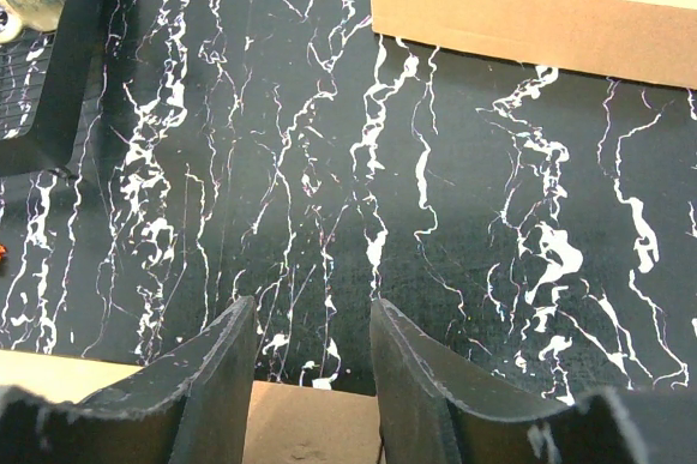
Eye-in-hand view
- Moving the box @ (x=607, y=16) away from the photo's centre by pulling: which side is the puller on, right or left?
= right
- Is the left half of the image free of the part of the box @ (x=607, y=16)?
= yes
